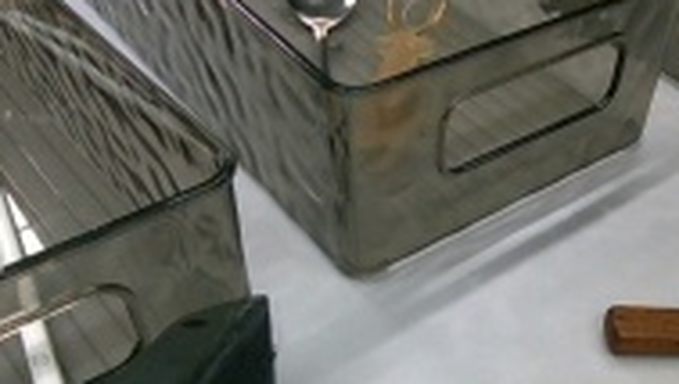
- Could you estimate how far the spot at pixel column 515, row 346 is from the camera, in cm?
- It's 24 cm away.
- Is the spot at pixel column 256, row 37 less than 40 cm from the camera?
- yes
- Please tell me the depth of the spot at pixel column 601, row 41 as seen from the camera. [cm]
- The camera is 26 cm from the spot at pixel column 601, row 41.
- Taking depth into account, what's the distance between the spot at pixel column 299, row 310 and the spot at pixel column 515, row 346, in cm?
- That's roughly 7 cm.
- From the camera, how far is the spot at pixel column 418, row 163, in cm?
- 25 cm from the camera.
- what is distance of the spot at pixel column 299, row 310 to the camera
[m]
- Close to 0.26 m.
